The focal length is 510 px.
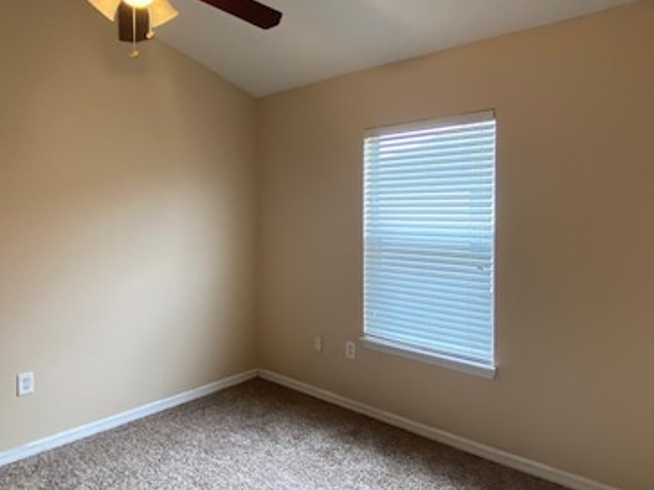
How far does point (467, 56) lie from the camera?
2910 mm

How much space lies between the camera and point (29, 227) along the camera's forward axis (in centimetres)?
283

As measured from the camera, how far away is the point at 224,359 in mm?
4014

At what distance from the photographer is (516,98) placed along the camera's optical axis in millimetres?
2750

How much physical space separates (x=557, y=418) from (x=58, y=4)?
11.9 feet

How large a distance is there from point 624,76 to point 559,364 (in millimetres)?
1447

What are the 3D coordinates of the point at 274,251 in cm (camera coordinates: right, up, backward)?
(-43, -4, -407)

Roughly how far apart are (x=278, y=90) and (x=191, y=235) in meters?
1.31

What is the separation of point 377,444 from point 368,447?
0.24 ft

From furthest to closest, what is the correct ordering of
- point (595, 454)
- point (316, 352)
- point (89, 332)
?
point (316, 352) → point (89, 332) → point (595, 454)

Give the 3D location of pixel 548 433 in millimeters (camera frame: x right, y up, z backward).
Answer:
(1148, -978, -2761)

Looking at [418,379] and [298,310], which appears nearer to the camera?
[418,379]

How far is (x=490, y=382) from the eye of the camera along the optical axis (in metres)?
2.95

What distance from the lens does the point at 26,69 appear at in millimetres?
2752

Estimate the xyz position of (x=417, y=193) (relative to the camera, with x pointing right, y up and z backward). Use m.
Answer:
(0.56, 0.33, -3.21)

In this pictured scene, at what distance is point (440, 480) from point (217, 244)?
2.23 m

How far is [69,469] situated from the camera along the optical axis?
9.02ft

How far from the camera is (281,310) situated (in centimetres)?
406

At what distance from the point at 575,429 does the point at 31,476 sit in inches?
112

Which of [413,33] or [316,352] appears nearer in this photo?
[413,33]

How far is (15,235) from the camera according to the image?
2.77m

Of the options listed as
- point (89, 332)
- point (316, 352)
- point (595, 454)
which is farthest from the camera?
point (316, 352)
